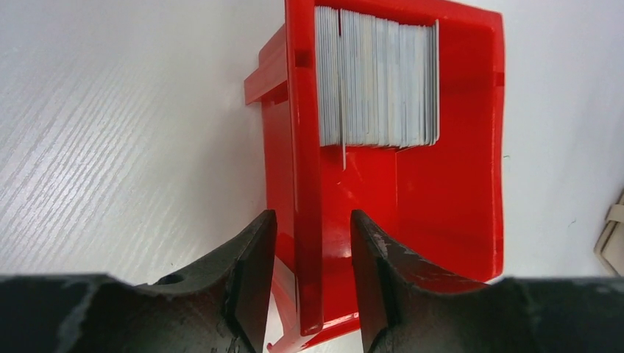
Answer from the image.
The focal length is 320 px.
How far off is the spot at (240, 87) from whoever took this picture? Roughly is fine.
0.18 meters.
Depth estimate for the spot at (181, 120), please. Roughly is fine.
0.17 meters.
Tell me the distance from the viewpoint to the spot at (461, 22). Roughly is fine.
0.15 meters.
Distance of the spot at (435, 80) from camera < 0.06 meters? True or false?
False.
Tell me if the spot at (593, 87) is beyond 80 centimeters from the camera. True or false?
False.
